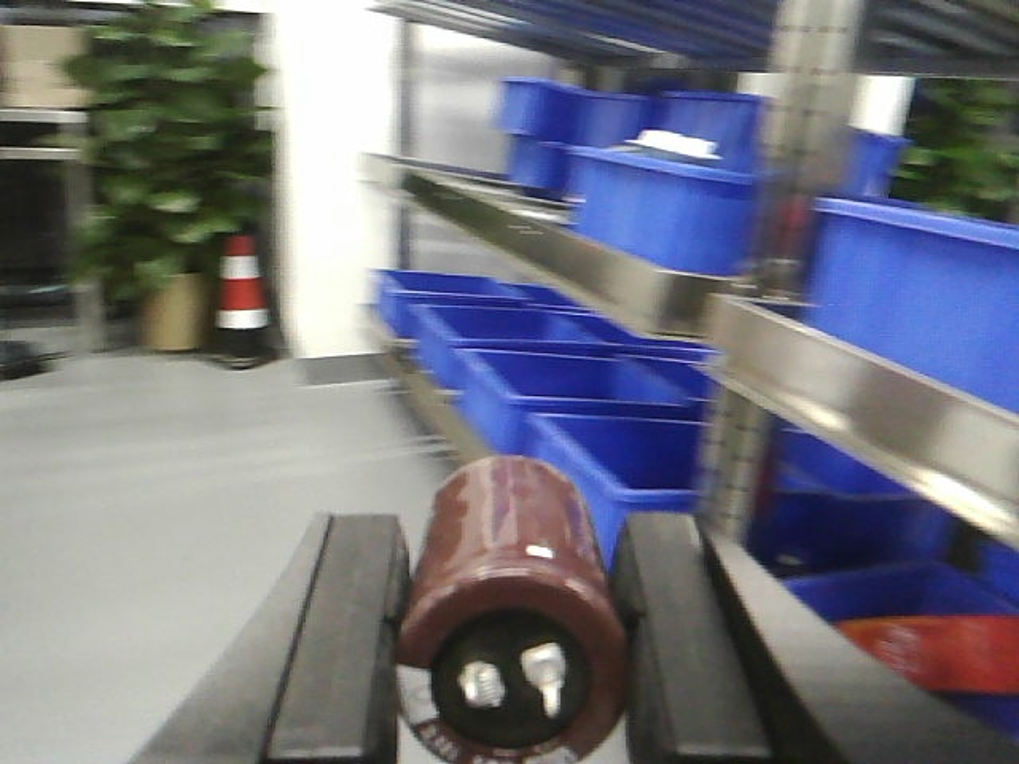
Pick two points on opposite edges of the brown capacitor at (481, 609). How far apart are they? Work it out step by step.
Actual size ~ 2.6 cm
Edges: (406, 609), (615, 609)
Size in pixels = 615 - 406 = 209 px
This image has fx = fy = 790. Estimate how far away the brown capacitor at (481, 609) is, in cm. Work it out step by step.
Depth = focal length * actual size / size in pixels = 790 * 2.6 / 209 = 9.8 cm
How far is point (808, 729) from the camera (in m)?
0.070
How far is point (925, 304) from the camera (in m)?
0.745
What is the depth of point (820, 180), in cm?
94.0
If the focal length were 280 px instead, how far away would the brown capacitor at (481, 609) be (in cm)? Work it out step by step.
Depth = focal length * actual size / size in pixels = 280 * 2.6 / 209 = 3.5 cm
